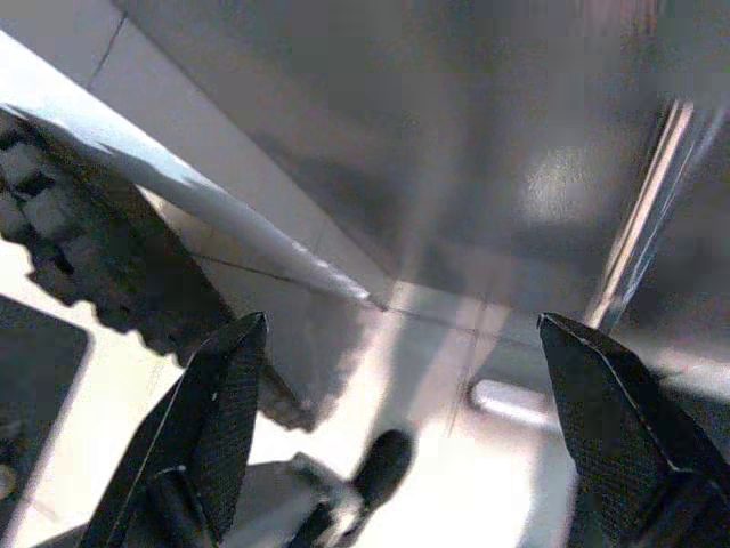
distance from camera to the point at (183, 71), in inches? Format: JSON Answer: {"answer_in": 13.1}
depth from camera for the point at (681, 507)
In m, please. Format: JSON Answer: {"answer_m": 0.069}
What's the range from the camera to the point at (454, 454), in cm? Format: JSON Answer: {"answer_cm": 65.6}
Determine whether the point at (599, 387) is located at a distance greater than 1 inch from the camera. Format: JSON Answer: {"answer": true}
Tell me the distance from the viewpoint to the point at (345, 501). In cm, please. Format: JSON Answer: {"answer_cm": 45.4}
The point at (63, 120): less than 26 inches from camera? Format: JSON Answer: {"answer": true}
